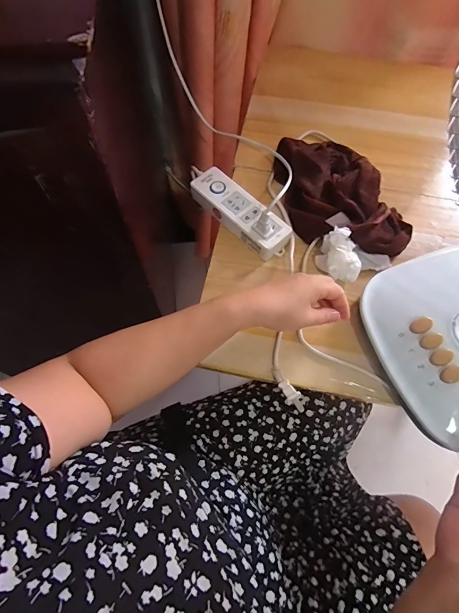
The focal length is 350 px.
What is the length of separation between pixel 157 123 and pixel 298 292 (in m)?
0.727

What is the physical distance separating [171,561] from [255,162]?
0.554m

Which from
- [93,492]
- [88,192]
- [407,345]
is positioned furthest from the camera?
[407,345]

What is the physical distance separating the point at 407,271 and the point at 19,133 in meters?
0.449

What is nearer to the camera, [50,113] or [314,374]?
[50,113]

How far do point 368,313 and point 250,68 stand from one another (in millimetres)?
530

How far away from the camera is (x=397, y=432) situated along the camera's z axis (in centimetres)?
88.9

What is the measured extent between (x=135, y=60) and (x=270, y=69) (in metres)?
0.291

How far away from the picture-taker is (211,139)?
711 millimetres

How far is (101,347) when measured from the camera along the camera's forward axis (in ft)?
1.135

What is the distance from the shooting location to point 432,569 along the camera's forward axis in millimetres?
302

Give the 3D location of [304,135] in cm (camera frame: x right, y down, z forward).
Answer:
(13.2, -30.0, 61.0)

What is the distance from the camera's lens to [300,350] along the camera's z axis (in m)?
0.467

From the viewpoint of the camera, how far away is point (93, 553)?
0.662ft

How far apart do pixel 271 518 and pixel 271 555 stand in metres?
0.092

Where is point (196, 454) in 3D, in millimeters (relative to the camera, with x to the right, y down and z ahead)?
(-42, 188, 442)

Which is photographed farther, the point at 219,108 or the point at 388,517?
the point at 219,108

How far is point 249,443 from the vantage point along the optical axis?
47.0 cm

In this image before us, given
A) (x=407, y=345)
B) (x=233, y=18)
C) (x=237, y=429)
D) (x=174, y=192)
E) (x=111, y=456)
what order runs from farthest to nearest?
(x=174, y=192) > (x=233, y=18) > (x=237, y=429) > (x=407, y=345) > (x=111, y=456)

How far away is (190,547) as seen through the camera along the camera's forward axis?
0.833 feet

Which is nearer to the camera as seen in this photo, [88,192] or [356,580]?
[88,192]

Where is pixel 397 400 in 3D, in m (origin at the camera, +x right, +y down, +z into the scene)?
(0.209, 0.117, 0.432)

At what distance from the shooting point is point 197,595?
9.24 inches
